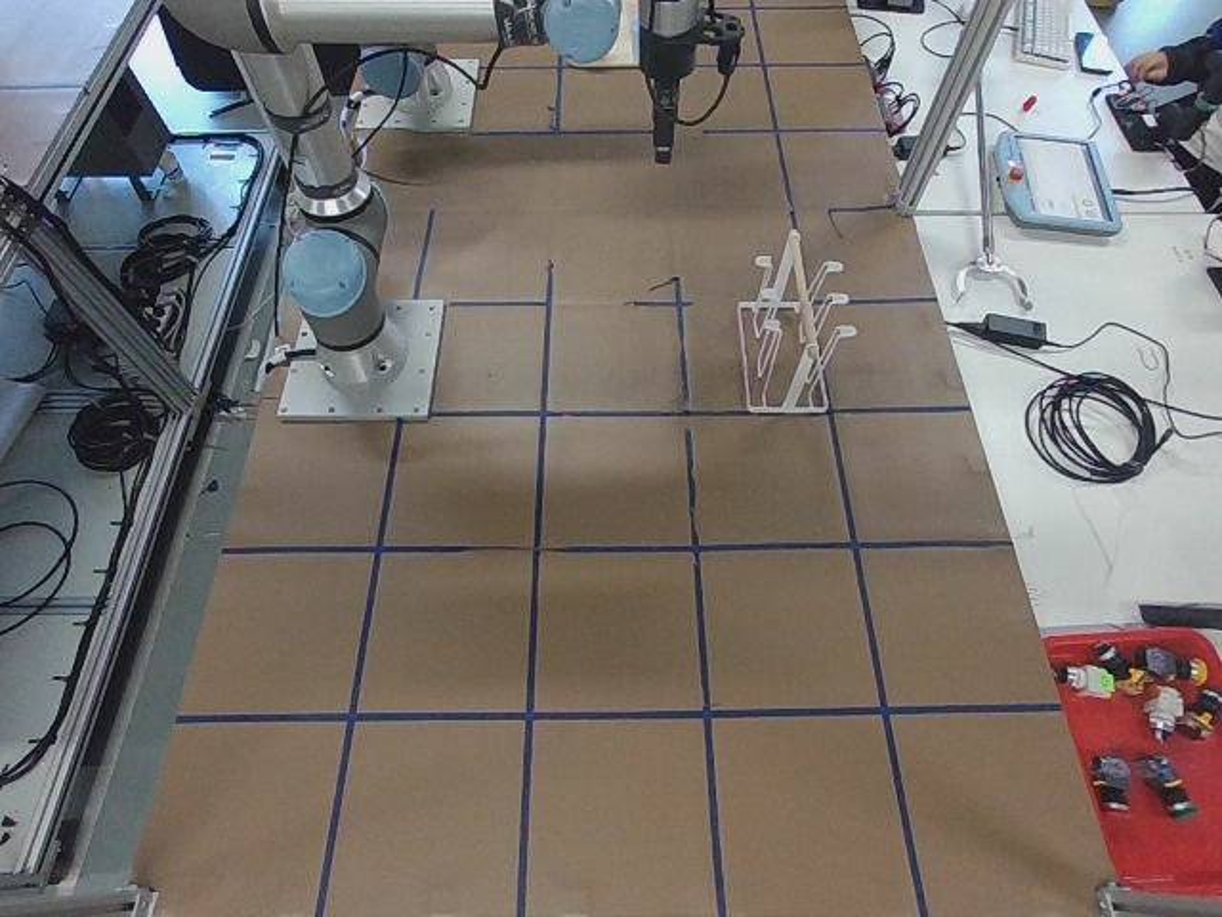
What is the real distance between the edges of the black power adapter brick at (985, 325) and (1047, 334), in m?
0.12
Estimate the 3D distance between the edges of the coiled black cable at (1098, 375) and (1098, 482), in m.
0.22
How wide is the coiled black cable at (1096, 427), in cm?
23.0
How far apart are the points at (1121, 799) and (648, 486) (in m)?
0.76
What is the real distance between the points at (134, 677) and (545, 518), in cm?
137.0
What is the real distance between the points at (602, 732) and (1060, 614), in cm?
72.9
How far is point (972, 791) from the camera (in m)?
0.89
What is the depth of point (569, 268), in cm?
134.0
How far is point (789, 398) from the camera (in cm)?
117.2
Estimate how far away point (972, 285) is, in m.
1.41
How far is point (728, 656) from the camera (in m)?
0.98
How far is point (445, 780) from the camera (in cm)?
90.7
